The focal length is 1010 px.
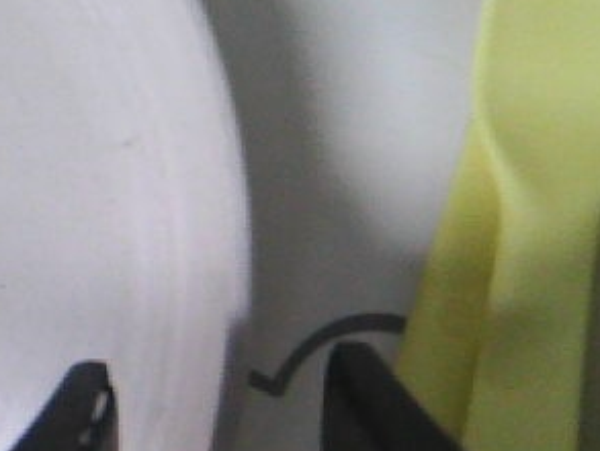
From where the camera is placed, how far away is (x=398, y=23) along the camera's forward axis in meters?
0.157

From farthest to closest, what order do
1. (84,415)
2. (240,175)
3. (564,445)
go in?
(240,175) > (564,445) > (84,415)

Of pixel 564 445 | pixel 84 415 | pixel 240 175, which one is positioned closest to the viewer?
pixel 84 415

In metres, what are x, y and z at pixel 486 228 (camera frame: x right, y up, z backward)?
(0.026, 0.000, -0.145)

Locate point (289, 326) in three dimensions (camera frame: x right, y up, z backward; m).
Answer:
(-0.002, -0.016, -0.159)

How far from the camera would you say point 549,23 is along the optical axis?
0.142m

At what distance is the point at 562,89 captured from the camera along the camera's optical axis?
141mm

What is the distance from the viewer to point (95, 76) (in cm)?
17.1

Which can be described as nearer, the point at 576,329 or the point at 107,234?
the point at 576,329

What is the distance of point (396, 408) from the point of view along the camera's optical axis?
0.099 m

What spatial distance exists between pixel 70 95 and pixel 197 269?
0.038 m

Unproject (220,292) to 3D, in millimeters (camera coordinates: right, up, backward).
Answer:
(-13, -11, -163)

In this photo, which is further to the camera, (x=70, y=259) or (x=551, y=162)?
(x=70, y=259)

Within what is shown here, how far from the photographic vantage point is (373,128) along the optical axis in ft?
0.518

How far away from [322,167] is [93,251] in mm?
42

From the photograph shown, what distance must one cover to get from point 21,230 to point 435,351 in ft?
0.243

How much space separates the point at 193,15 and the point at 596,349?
0.080 meters

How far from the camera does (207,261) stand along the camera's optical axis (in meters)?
0.164

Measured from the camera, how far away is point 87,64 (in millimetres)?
171

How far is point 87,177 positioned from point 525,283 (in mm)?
74

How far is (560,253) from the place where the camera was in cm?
14.1

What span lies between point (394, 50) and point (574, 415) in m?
0.059

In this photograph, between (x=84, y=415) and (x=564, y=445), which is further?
(x=564, y=445)
